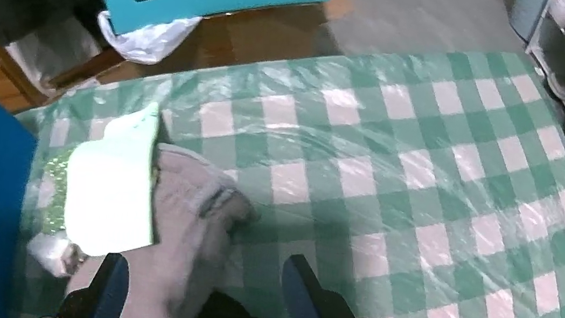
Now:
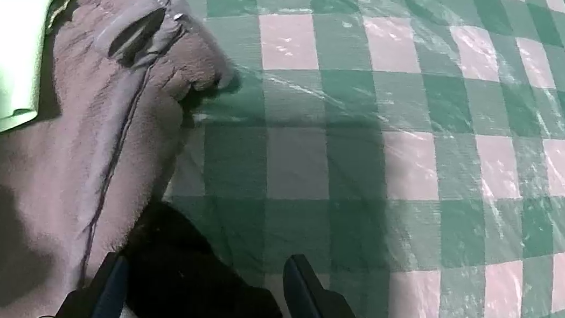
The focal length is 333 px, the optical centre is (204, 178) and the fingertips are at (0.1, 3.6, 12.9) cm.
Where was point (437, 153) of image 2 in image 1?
[387, 245]
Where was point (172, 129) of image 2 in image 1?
[224, 248]
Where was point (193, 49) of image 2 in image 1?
[236, 204]
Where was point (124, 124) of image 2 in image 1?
[200, 248]
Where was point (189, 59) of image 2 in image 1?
[234, 209]
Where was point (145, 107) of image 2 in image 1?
[211, 238]
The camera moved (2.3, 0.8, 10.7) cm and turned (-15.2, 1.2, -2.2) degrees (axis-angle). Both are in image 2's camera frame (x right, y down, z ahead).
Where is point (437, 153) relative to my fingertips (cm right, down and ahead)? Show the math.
In image 1: (387, 245)
Lens distortion: too large to triangulate
Estimated depth ~ 14.0 cm
Right of the camera ~ 12.0 cm
Down from the camera ~ -1.3 cm
From the fingertips = (right, down, depth) - fingertips = (12.0, -1.3, 14.0) - (0.1, 3.6, 12.9) = (11.9, -4.9, 1.1) cm
Would closing now pinch that exact spot? no
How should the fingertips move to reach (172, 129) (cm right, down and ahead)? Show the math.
In image 1: (224, 248)
Lens distortion: small
With the camera's turn undone = (224, 248) rotated by (15.2, -1.2, 2.2) degrees = (216, 159)
Parallax in x = 216 - 172 = 44 px
Pixels from centre = 216 - 204 = 12 px
Depth = (focal length * move right - pixels from centre * move ahead) / parallax = (333 * 2.3 - 12 * 10.7) / 44 = (765.9 - 128.4) / 44 = 637.5 / 44 = 14.5 cm
Right of the camera = (x - centre x) * depth / focal length = (172 - 204) * 14.5 / 333 = -1.4 cm
Down from the camera = (y - centre y) * depth / focal length = (129 - 178) * 14.5 / 333 = -2.1 cm
From the fingertips = (right, down, depth) - fingertips = (-1.4, -2.1, 14.5) - (0.1, 3.6, 12.9) = (-1.5, -5.7, 1.6) cm
Would closing now pinch that exact spot? no
